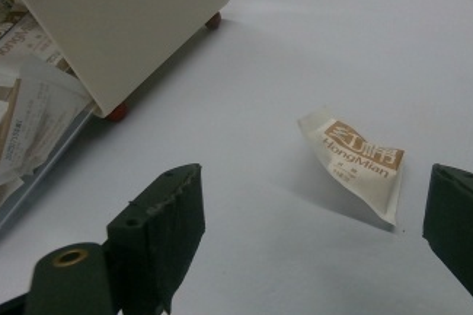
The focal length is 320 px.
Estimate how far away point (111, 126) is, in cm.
21.3
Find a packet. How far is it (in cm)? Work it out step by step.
Position in the image: (363, 164)
Edge pixels: (309, 115), (399, 190)
Size in pixels = sqrt((399 - 309)^2 + (190 - 115)^2) = 117 px
Real size: about 6.3 cm
Distance = focal length * real size / size in pixels = 320 * 6.3 / 117 = 17.2 cm
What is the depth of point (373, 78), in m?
0.224
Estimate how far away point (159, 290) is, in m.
0.069
